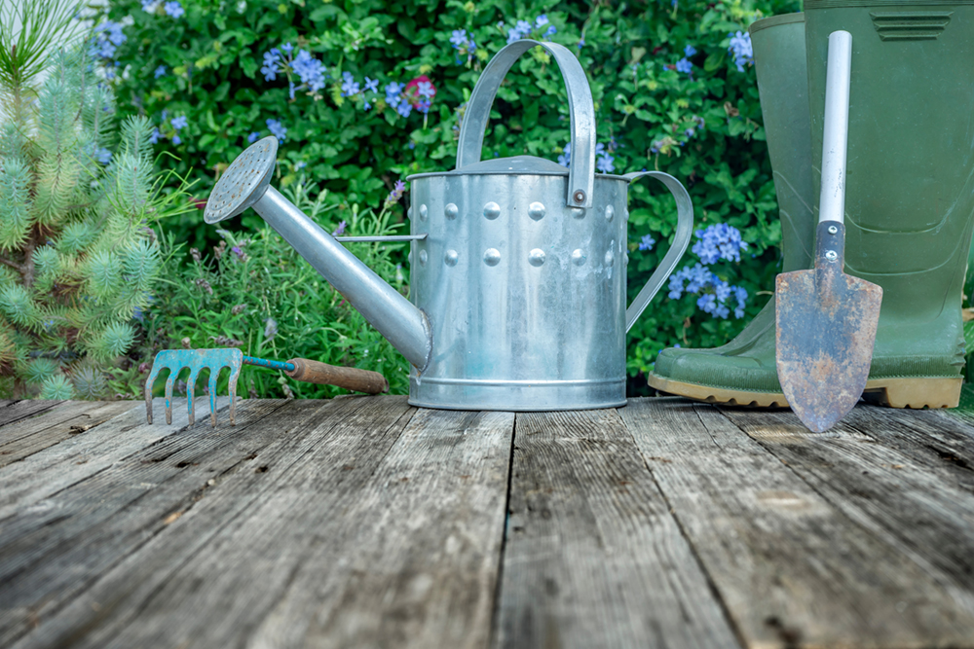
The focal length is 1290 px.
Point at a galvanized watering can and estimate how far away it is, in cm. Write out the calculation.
Position in the image: (493, 262)
Endpoints: (212, 199), (649, 301)
Size in the image = √((649 − 212)² + (301 − 199)²) = 449 px
True size ≈ 37.8 cm
Depth = focal length × true size / size in the image = 1290 × 37.8 / 449 = 108.6 cm
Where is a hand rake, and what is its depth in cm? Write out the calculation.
Position in the image: (235, 373)
Endpoints: (149, 377), (381, 375)
Size in the image = √((381 − 149)² + (377 − 375)²) = 232 px
True size ≈ 19.6 cm
Depth = focal length × true size / size in the image = 1290 × 19.6 / 232 = 109.0 cm
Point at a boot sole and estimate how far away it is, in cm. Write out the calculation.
Position in the image: (873, 394)
Endpoints: (651, 385), (957, 394)
Size in the image = √((957 − 651)² + (394 − 385)²) = 306 px
True size ≈ 25.7 cm
Depth = focal length × true size / size in the image = 1290 × 25.7 / 306 = 108.3 cm
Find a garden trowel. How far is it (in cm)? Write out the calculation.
Position in the image: (827, 291)
Endpoints: (818, 431), (842, 31)
Size in the image = √((842 − 818)² + (431 − 31)²) = 401 px
True size ≈ 30.7 cm
Depth = focal length × true size / size in the image = 1290 × 30.7 / 401 = 98.8 cm
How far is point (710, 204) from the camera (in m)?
1.485
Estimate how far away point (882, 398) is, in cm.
109.9
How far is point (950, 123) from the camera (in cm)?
106.8
